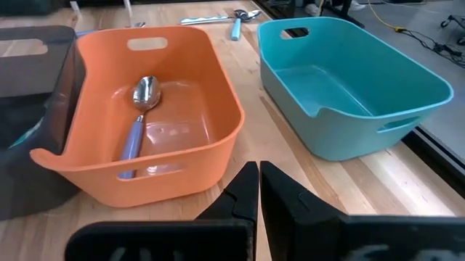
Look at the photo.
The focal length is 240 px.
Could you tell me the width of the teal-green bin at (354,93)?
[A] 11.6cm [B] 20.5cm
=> [B] 20.5cm
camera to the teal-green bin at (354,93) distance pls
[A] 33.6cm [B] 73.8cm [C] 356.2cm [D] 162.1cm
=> [A] 33.6cm
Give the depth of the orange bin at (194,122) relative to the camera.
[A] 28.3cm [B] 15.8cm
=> [A] 28.3cm
